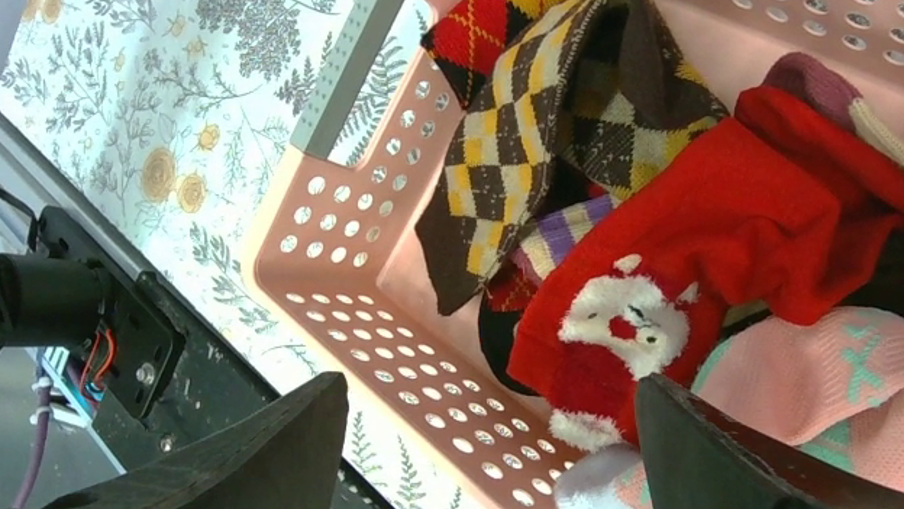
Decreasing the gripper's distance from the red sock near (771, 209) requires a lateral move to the right.
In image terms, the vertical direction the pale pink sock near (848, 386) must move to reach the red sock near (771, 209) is up.
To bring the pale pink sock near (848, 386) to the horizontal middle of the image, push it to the left.
